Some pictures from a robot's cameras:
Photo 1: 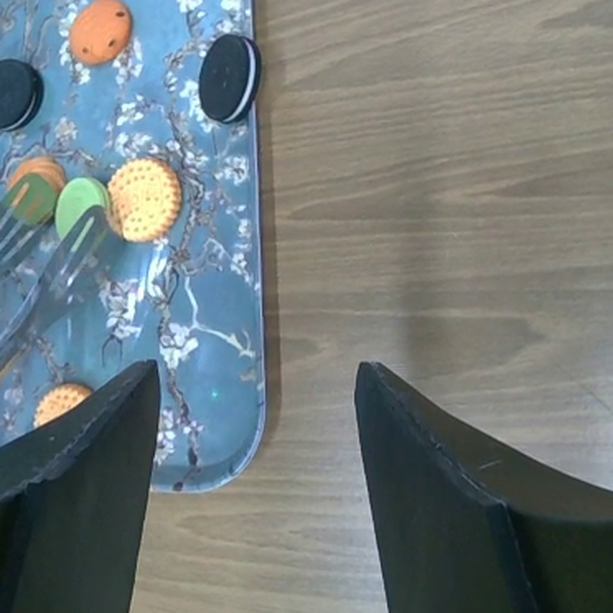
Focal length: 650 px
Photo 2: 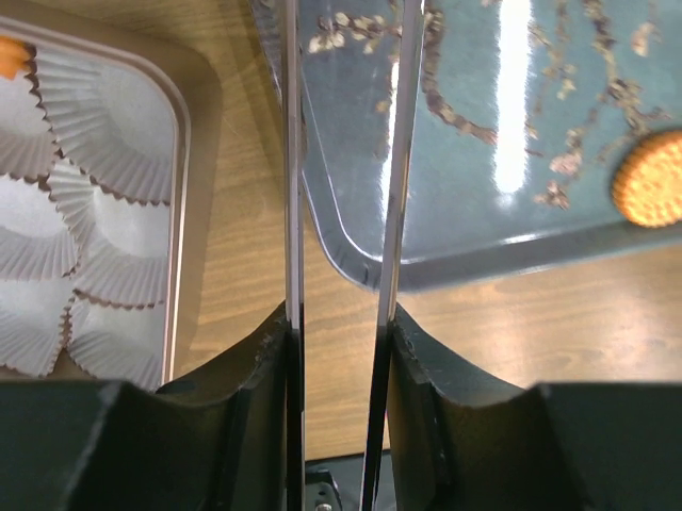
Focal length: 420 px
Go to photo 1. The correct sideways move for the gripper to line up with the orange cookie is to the left.
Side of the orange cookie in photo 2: right.
